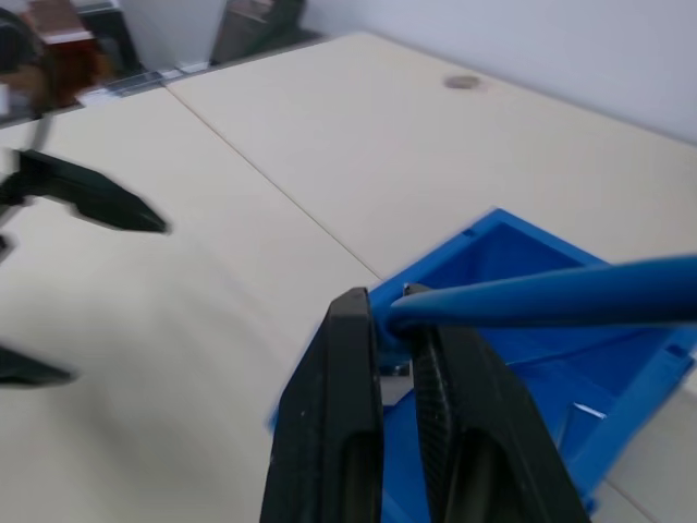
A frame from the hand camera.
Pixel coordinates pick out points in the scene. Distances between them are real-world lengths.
Operator: Distance between pixel (325, 327) and pixel (331, 247) please
Robot: Close to 29.5 cm.
Operator: Distance between pixel (228, 338) and pixel (330, 396) please
Robot: Close to 25.2 cm.
Operator: Distance between pixel (379, 235) and pixel (228, 305) please
Robot: Close to 14.6 cm.
Operator: Which lies at a shorter distance from the camera: pixel (534, 325) or pixel (228, 305)?
Robot: Pretty sure it's pixel (534, 325).
Operator: Estimate how far from the lens pixel (379, 235) is.
Robot: Its depth is about 38.6 cm.
Operator: Depth to pixel (330, 396), please.
Robot: It's about 6.2 cm away.
